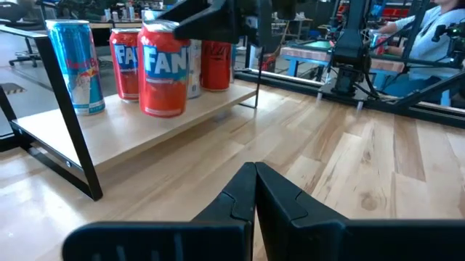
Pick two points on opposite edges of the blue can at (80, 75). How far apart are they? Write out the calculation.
Real size ~ 13.2 cm
Endpoints: (66, 20), (90, 114)
Size in pixels = sqrt((90 - 66)**2 + (114 - 20)**2) = 97 px
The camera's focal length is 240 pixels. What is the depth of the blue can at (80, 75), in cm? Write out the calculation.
Depth = focal length * real size / size in pixels = 240 * 13.2 / 97 = 32.7 cm
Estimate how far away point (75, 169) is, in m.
0.26
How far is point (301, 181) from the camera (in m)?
0.33
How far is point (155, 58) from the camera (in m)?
0.29
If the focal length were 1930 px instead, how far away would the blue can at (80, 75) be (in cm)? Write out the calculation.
Depth = focal length * real size / size in pixels = 1930 * 13.2 / 97 = 262.6 cm
